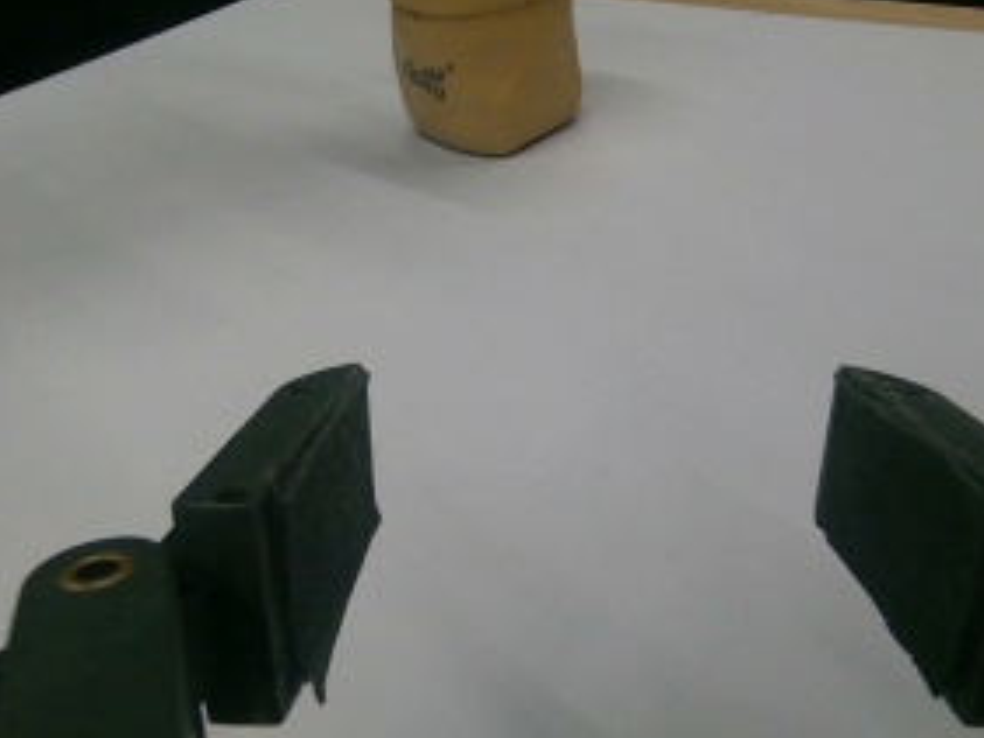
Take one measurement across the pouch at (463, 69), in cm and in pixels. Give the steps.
Physical size ≈ 7.7 cm
Edge pixels: (397, 69), (579, 69)
Size in the image = 579 − 397 = 182 px
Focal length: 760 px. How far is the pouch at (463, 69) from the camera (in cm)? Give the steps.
Distance from the camera = focal length × physical size / size in the image = 760 × 7.7 / 182 = 32.2 cm
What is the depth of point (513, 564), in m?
0.171
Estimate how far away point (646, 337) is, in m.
0.223
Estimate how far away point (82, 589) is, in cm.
6.5
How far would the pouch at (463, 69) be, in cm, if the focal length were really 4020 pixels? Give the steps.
Distance from the camera = focal length × physical size / size in the image = 4020 × 7.7 / 182 = 170.1 cm
